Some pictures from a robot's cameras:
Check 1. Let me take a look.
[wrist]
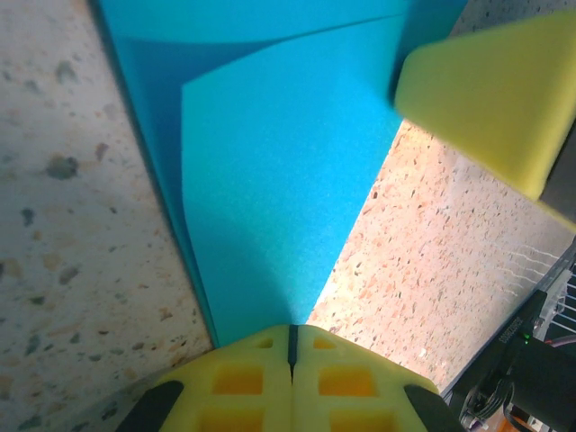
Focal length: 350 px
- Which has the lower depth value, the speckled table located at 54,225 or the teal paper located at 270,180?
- the speckled table
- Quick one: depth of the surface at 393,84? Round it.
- 9 cm
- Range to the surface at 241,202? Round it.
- 7 cm
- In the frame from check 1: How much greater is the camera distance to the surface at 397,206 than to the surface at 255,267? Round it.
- 4 cm
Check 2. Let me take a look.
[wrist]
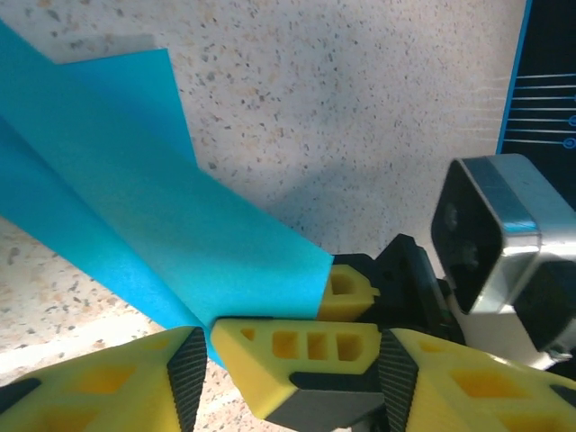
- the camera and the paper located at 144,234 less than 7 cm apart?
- nope
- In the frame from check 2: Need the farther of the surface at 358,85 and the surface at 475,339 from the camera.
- the surface at 358,85
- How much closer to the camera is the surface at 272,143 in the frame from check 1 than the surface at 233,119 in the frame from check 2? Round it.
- 8 cm
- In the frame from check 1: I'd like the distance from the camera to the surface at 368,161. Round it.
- 9 cm
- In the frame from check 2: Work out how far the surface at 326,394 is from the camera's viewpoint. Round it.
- 12 cm
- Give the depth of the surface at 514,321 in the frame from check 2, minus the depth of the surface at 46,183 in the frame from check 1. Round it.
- 7 cm
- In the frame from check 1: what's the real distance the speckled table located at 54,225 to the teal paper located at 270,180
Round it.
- 4 cm
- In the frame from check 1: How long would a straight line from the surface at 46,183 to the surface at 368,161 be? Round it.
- 7 cm
